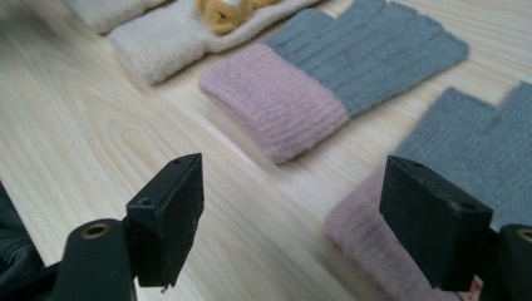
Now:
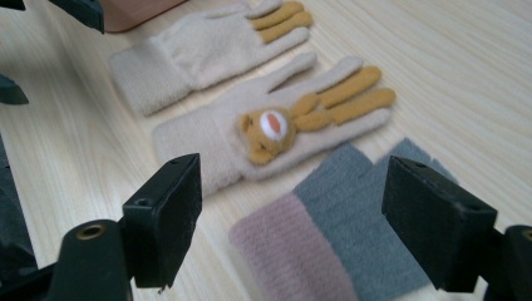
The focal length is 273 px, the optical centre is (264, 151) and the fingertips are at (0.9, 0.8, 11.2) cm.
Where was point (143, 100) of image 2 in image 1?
[97, 14]
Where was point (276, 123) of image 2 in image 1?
out of view
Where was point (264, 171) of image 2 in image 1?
[227, 38]
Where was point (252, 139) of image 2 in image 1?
[210, 11]
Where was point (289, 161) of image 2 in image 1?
[251, 26]
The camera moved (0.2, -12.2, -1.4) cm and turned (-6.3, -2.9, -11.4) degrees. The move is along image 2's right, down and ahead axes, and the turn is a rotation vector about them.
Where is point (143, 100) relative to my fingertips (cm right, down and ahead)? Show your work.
Same point in image 1: (97, 14)
Lens distortion: small
Without the rotation = (97, 14) rotated by (6.3, 2.9, 11.4) degrees = (139, -52)
Parallax in y = -52 - 100 = -152 px
Pixels from centre = -52 - 151 = -203 px
Depth = (focal length × move down - pixels from centre × move ahead) / parallax = (273 × (-12.2) - (-203) × (-1.4)) / (-152) = (-3330.6 - 284.2) / (-152) = -3614.8 / (-152) = 23.8 cm
Right of the camera = (x - centre x) × depth / focal length = (143 - 264) × 23.8 / 273 = -10.5 cm
Down from the camera = (y - centre y) × depth / focal length = (100 - 151) × 23.8 / 273 = -4.4 cm
Offset = (right, down, depth) - fingertips = (-10.5, -4.4, 23.8) - (0.9, 0.8, 11.2) = (-11.4, -5.2, 12.6) cm
Between the fingers? no
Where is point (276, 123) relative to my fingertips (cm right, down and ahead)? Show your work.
Same point in image 1: out of view, so can't triangulate
Depth ≈ 19.7 cm
Right of the camera = (x - centre x) × depth / focal length = (276 - 264) × 19.7 / 273 = 0.9 cm
Down from the camera = (y - centre y) × depth / focal length = (123 - 151) × 19.7 / 273 = -2.0 cm
Offset = (right, down, depth) - fingertips = (0.9, -2.0, 19.7) - (0.9, 0.8, 11.2) = (0.0, -2.8, 8.5) cm
Between the fingers? no
